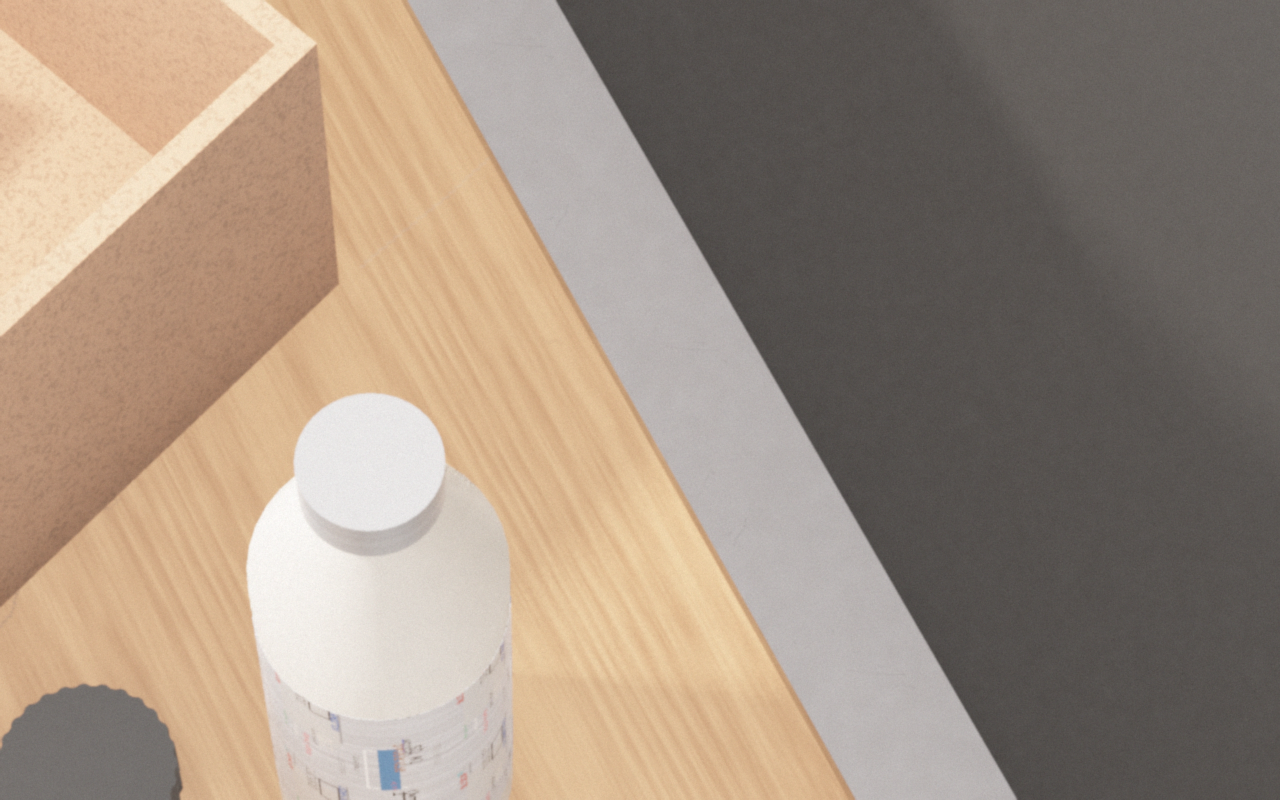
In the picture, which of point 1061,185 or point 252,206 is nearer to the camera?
point 252,206

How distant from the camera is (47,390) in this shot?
97.1cm

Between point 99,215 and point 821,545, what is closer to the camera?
point 99,215

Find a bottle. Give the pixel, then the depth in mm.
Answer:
(383,615), 880 mm

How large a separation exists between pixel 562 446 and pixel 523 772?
0.279 ft

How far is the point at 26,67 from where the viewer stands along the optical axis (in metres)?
1.09

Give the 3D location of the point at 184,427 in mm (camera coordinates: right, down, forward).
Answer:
(-111, 7, 1052)

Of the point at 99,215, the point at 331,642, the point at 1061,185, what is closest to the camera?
the point at 331,642

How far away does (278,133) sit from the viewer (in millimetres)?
980

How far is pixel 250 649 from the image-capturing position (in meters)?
1.03

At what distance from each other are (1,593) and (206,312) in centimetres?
8.4

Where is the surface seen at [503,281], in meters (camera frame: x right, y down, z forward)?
(-0.034, -0.030, 1.074)

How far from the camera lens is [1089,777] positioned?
1589mm

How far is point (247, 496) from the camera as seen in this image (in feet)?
3.44

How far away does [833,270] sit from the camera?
1621mm

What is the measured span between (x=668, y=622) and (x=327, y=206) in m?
0.13

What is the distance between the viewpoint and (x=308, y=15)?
1.10 meters

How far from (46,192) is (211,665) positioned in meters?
0.13
